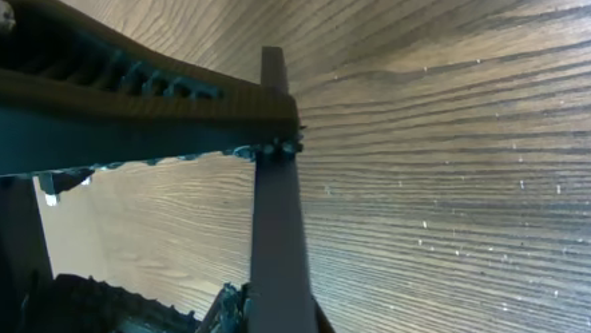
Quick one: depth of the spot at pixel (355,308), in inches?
about 11 in
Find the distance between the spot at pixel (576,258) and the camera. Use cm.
about 16 cm
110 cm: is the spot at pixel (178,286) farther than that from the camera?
no
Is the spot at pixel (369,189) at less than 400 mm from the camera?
yes
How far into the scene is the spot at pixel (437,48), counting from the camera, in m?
about 0.18 m
